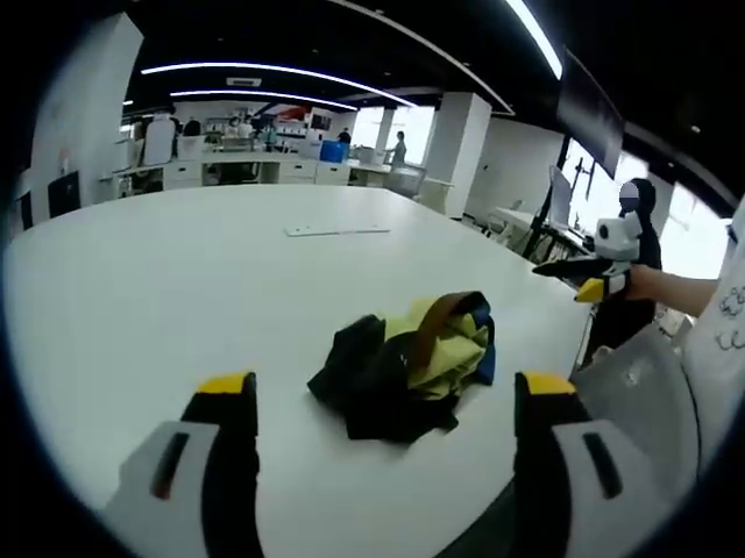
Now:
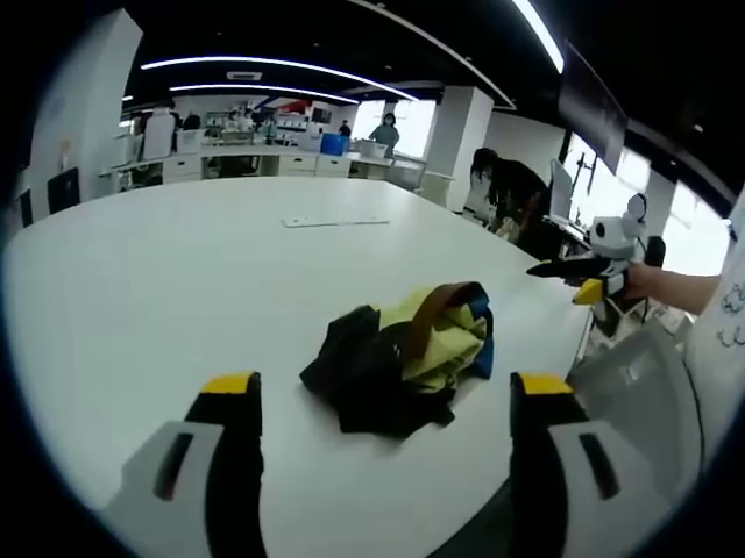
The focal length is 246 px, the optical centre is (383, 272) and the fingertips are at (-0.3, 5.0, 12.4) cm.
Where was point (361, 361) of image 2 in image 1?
[368, 370]
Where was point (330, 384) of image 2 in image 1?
[337, 392]
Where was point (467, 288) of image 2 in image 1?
[469, 298]
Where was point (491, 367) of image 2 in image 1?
[493, 374]
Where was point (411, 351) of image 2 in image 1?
[416, 360]
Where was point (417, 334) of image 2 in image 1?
[422, 343]
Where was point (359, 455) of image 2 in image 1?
[364, 460]
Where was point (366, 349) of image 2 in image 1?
[372, 358]
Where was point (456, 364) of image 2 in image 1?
[460, 371]
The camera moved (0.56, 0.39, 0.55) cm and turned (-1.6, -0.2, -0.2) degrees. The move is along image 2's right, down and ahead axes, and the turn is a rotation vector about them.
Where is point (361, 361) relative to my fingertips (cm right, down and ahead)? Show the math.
In image 1: (368, 370)
Lens distortion: small
With the camera's turn undone = (368, 370) rotated by (1.6, 0.2, 0.2) degrees = (369, 362)
Parallax in x = 369 − 361 = 8 px, too small to triangulate
Depth by eye ≈ 19.6 cm
Right of the camera ≈ -1.8 cm
Down from the camera ≈ 7.5 cm
From the fingertips = (right, down, depth) − fingertips = (-1.8, 7.5, 19.6) − (-0.3, 5.0, 12.4) = (-1.5, 2.5, 7.2) cm
Between the fingers? no
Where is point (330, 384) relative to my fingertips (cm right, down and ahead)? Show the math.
In image 1: (337, 392)
Lens distortion: small
With the camera's turn undone = (337, 392) rotated by (1.6, 0.2, 0.2) degrees = (338, 383)
Parallax in x = 338 − 330 = 8 px, too small to triangulate
Depth by eye ≈ 19.3 cm
Right of the camera ≈ -4.6 cm
Down from the camera ≈ 9.7 cm
From the fingertips = (right, down, depth) − fingertips = (-4.6, 9.7, 19.3) − (-0.3, 5.0, 12.4) = (-4.3, 4.7, 6.9) cm
Between the fingers? no
